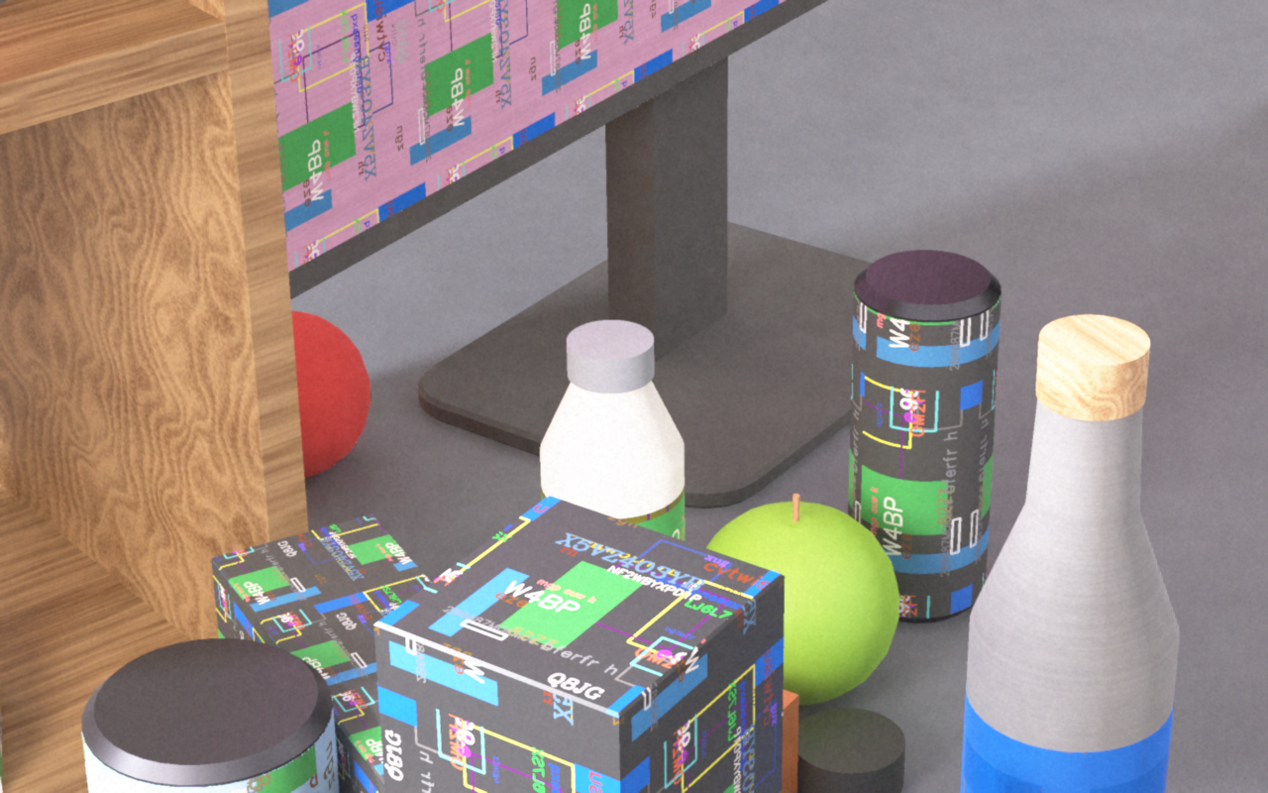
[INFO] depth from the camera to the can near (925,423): 1043 mm
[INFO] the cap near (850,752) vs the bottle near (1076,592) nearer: the bottle
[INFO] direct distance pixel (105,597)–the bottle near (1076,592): 425 mm
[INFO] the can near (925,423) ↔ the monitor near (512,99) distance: 202 mm
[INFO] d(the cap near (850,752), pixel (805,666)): 37 mm
